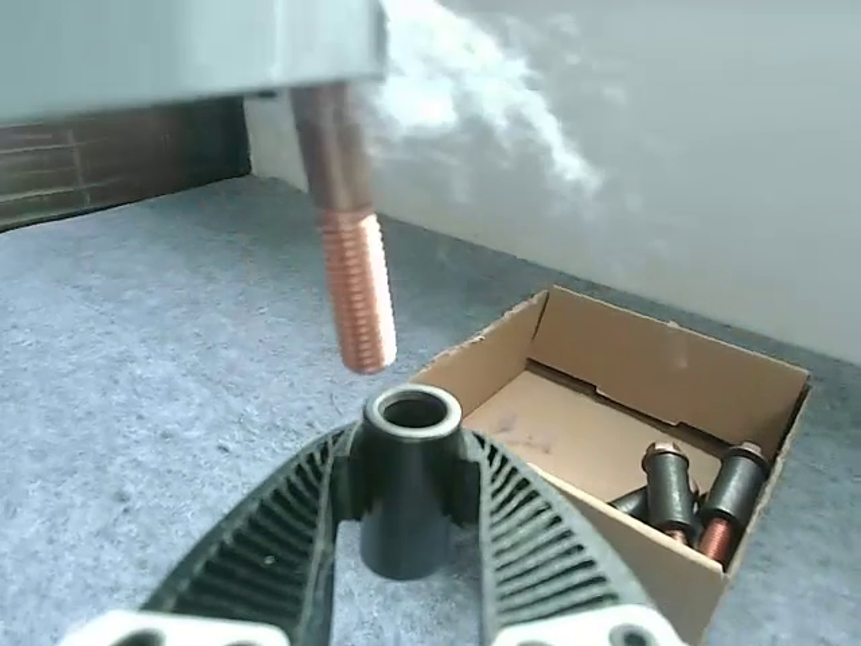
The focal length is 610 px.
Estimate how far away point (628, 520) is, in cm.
21.9
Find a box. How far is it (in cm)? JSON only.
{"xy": [575, 380], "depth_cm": 37.7}
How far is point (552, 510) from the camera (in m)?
0.10
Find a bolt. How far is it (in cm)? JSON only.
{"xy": [665, 463], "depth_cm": 26.7}
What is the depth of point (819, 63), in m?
0.37
